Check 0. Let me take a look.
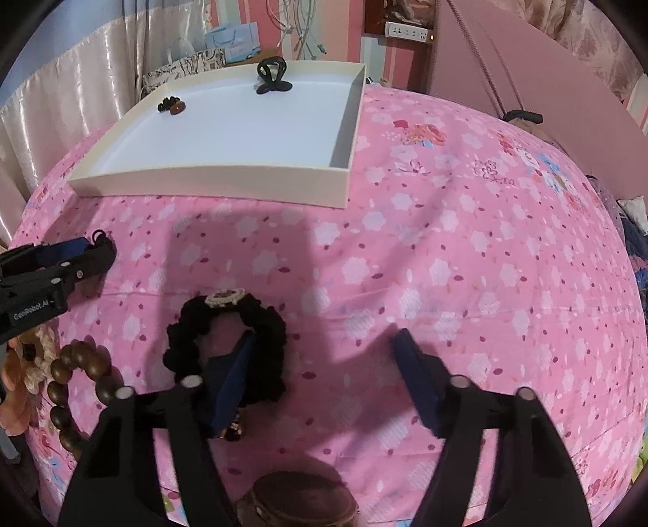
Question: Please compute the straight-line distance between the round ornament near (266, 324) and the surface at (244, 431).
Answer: Estimated: 5.6 centimetres.

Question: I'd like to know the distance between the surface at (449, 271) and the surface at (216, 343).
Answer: They're about 13.8 centimetres apart.

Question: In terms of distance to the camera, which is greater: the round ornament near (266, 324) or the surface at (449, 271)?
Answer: The surface at (449, 271) is the farther one.

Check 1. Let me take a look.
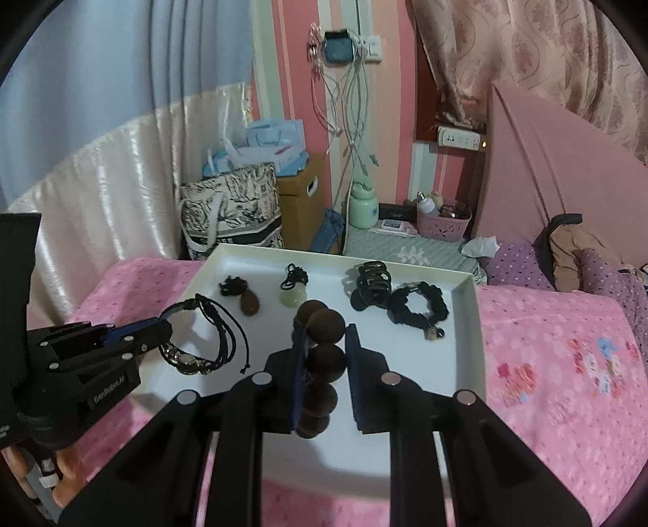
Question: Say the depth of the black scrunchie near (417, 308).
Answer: Close to 26.7 centimetres.

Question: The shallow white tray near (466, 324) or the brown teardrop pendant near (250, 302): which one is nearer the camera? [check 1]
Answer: It's the shallow white tray.

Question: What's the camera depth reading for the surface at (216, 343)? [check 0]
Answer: Estimated at 11.8 centimetres.

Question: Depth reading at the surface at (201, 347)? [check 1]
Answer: Roughly 24.8 centimetres from the viewpoint.

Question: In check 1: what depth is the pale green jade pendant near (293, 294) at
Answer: About 28.4 centimetres from the camera.

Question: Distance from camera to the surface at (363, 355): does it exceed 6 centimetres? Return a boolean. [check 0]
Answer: true

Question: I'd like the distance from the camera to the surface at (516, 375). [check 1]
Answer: Close to 18.7 centimetres.

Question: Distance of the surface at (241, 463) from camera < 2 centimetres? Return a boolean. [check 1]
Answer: false

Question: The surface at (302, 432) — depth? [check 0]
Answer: Around 9.7 centimetres.

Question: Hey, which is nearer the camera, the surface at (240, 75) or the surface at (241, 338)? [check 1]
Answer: The closer one is the surface at (241, 338).

